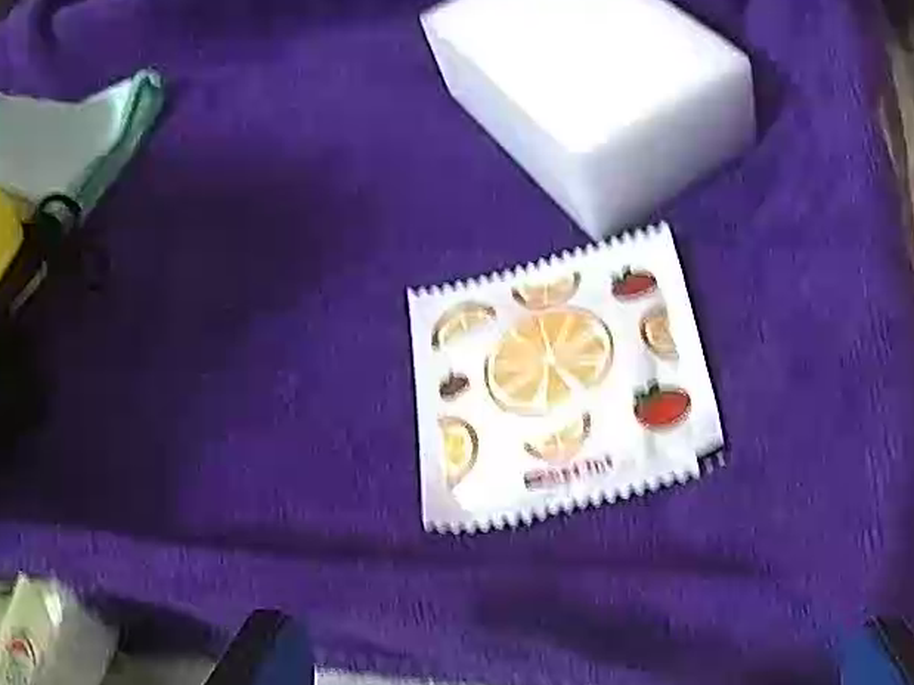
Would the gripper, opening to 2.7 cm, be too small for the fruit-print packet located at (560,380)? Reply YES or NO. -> YES
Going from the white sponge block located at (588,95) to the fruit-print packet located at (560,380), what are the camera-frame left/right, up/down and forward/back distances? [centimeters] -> 0.6 left, 6.5 down and 0.5 back
